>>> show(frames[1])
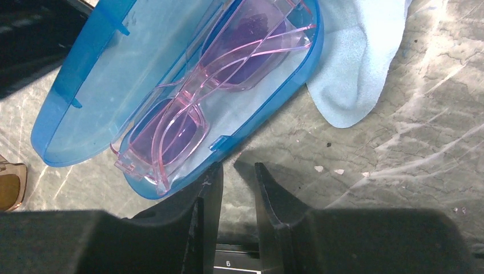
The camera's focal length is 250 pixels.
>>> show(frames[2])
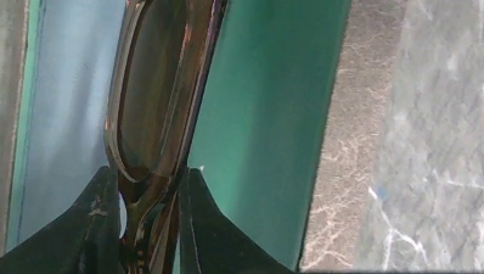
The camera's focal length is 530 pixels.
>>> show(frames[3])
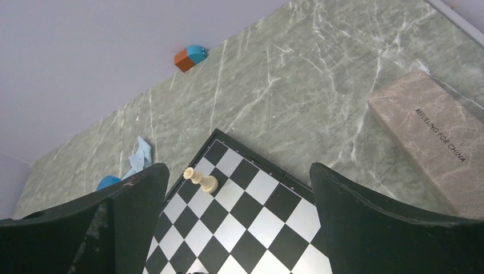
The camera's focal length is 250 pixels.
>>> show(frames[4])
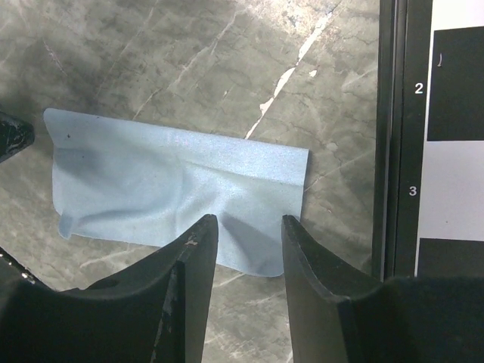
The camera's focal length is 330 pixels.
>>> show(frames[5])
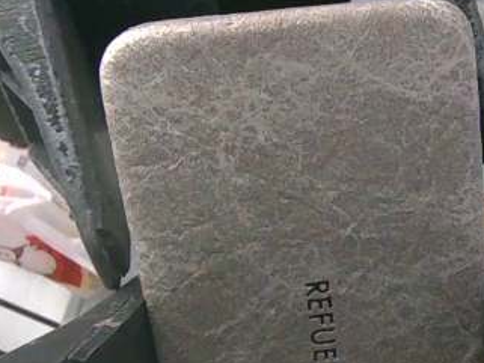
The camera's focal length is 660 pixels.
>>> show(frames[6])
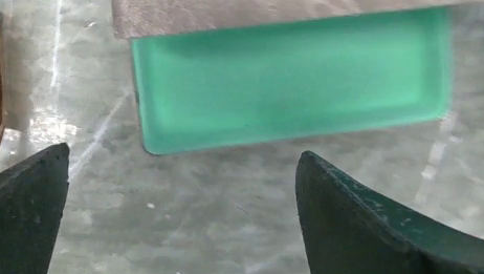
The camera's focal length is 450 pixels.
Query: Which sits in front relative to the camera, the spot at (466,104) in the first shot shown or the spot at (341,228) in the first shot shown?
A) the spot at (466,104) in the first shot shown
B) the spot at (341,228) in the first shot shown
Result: B) the spot at (341,228) in the first shot shown
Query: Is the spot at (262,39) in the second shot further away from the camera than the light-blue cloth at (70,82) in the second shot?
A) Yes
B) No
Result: B) No
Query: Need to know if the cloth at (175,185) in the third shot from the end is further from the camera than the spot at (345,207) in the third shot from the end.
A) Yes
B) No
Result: A) Yes
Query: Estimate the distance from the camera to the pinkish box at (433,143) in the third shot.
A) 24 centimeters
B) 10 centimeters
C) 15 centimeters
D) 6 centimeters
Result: A) 24 centimeters
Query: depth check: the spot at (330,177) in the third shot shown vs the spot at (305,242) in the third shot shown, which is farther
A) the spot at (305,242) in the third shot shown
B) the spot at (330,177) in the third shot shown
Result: A) the spot at (305,242) in the third shot shown
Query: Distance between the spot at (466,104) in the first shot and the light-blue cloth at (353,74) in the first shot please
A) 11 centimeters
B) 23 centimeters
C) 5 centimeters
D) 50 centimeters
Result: C) 5 centimeters
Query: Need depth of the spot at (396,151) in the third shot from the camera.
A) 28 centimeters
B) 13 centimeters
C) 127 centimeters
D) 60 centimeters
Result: A) 28 centimeters
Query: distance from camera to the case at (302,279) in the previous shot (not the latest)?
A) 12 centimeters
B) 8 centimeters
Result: A) 12 centimeters
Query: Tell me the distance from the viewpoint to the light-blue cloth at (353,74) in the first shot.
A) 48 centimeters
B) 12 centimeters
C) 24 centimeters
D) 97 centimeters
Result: B) 12 centimeters
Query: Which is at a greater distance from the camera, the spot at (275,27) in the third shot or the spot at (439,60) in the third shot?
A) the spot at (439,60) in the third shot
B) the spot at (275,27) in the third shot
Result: B) the spot at (275,27) in the third shot
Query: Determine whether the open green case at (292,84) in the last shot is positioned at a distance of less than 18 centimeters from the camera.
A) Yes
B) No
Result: B) No
